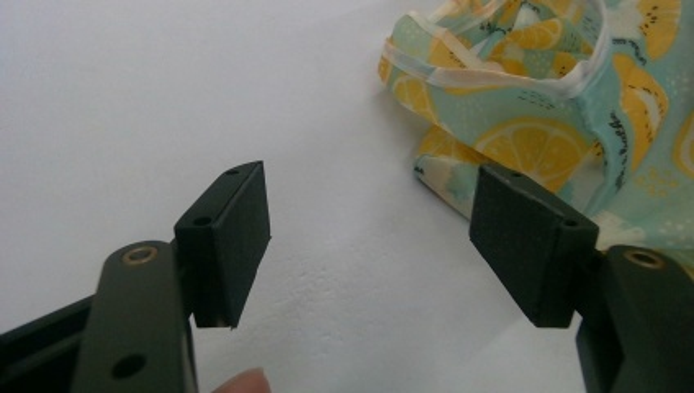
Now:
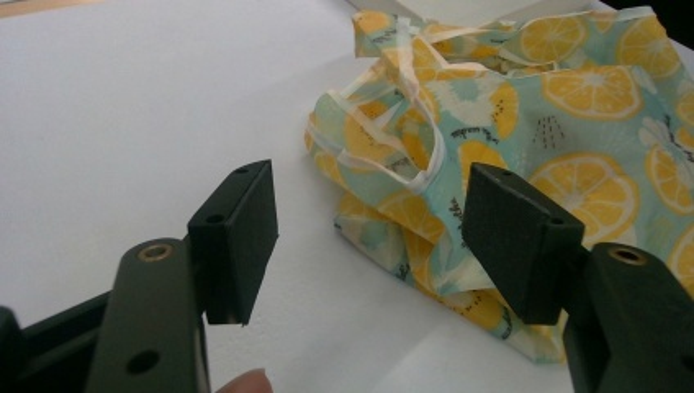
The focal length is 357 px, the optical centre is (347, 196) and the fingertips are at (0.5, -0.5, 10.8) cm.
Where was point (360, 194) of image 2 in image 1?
[454, 126]
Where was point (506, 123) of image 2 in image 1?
[660, 37]
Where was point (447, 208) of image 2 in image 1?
[607, 123]
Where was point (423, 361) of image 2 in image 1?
[527, 338]
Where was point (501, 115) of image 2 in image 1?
[653, 27]
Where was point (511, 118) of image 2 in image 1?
[668, 31]
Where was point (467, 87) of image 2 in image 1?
out of view
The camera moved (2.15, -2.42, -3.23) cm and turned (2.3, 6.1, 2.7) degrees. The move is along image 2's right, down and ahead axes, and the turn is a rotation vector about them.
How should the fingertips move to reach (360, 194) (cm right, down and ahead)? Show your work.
Match in image 1: (454, 126)
Lens distortion: small
Without the rotation = (454, 126) rotated by (-2.3, -6.1, -2.7) degrees = (410, 138)
Shift in y = 138 - 194 = -56 px
Pixels from centre = 138 - 196 = -58 px
Depth = (focal length · move down - pixels from centre · move ahead) / shift = (357 · (-2.42) - (-58) · (-3.23)) / (-56) = (-863.94 - 187.34) / (-56) = -1051.28 / (-56) = 18.8 cm
Right of the camera = (x - centre x) · depth / focal length = (360 - 347) · 18.8 / 357 = 0.7 cm
Down from the camera = (y - centre y) · depth / focal length = (194 - 196) · 18.8 / 357 = -0.1 cm
From the fingertips = (right, down, depth) - fingertips = (0.7, -0.1, 18.8) - (0.5, -0.5, 10.8) = (0.2, 0.4, 8.0) cm
Would the fingertips close on that exact spot? no
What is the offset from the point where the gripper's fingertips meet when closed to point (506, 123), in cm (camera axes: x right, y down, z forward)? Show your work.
Match in image 1: (660, 37)
Lens distortion: small
Without the rotation = (660, 37) rotated by (-2.3, -6.1, -2.7) degrees = (587, 53)
Shift in x = 587 - 506 = 81 px
Pixels from centre = 587 - 347 = 240 px
Depth = (focal length · move right - pixels from centre · move ahead) / shift = (357 · 2.15 - 240 · (-3.23)) / 81 = (767.55 - (-775.2)) / 81 = 1542.75 / 81 = 19.0 cm
Right of the camera = (x - centre x) · depth / focal length = (506 - 347) · 19.0 / 357 = 8.5 cm
Down from the camera = (y - centre y) · depth / focal length = (123 - 196) · 19.0 / 357 = -3.9 cm
From the fingertips = (right, down, depth) - fingertips = (8.5, -3.9, 19.0) - (0.5, -0.5, 10.8) = (8.0, -3.4, 8.2) cm
Would the fingertips close on that exact spot? no
